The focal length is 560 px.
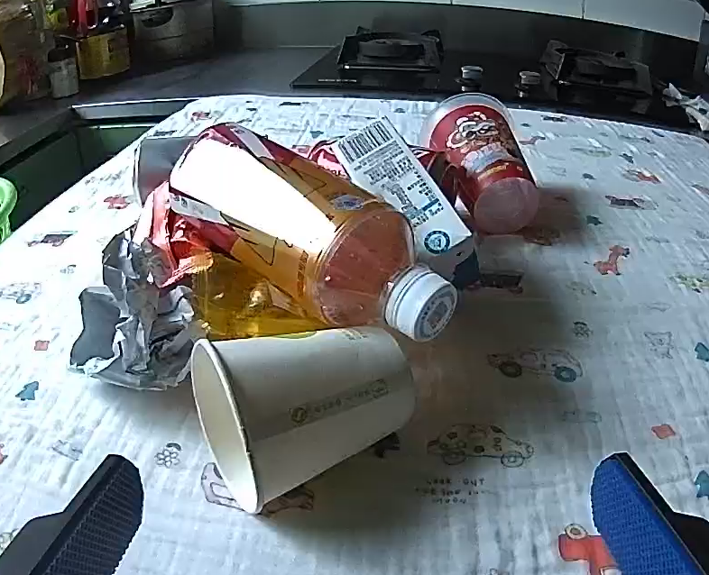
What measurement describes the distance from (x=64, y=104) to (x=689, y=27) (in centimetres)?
147.8

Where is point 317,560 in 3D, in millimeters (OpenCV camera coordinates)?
(-15, 113, 211)

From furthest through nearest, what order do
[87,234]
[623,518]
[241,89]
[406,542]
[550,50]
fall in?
1. [550,50]
2. [241,89]
3. [87,234]
4. [406,542]
5. [623,518]

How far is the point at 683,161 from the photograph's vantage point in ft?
2.011

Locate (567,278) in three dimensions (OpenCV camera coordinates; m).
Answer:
(0.155, -0.007, 0.385)

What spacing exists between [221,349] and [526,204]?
29.0cm

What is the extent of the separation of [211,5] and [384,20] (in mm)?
432

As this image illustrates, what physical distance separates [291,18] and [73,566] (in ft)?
4.701

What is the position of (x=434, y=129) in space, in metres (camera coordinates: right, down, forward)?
(0.071, -0.143, 0.483)

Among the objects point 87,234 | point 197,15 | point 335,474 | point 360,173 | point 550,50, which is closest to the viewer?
point 335,474

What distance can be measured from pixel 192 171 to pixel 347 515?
205 mm

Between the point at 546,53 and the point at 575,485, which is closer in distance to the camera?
the point at 575,485

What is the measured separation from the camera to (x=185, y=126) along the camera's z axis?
71.7 cm

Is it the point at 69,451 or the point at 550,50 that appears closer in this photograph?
the point at 69,451

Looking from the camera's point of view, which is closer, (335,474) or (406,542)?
(406,542)

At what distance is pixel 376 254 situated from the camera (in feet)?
0.825

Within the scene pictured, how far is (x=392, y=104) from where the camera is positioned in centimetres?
77.9

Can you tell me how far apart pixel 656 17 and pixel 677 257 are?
1.086 meters

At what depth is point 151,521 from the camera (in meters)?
0.225

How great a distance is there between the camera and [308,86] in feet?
3.096

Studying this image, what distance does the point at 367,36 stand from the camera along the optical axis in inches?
44.13

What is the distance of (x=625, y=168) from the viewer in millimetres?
580

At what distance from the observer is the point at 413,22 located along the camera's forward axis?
4.128 ft
